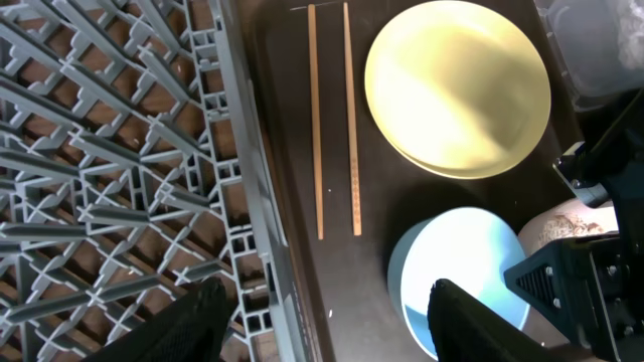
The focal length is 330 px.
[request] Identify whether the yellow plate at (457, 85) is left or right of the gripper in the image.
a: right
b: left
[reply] a
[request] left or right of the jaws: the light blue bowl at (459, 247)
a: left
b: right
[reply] b
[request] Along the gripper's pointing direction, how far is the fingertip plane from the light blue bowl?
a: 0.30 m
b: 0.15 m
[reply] b
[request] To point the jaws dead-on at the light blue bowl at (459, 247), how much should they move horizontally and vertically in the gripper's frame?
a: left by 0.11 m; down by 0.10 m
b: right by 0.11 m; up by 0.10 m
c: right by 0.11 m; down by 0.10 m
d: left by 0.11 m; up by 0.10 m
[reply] c
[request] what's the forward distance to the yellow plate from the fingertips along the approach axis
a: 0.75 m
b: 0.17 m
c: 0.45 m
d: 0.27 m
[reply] d
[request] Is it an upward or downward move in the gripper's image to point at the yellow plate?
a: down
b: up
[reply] b
